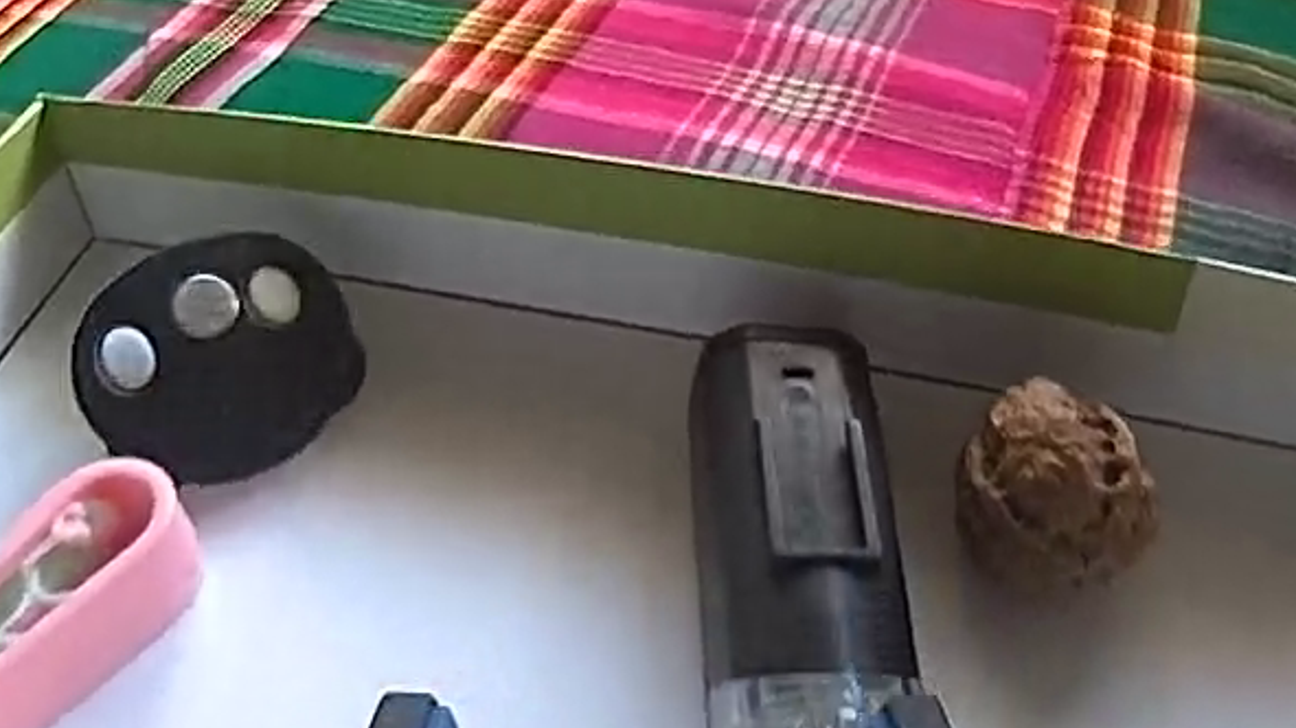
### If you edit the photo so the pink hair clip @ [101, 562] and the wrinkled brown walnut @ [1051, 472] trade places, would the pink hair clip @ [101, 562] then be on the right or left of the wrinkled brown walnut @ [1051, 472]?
Right

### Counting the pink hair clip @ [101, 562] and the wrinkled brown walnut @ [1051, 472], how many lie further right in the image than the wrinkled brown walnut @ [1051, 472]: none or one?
None

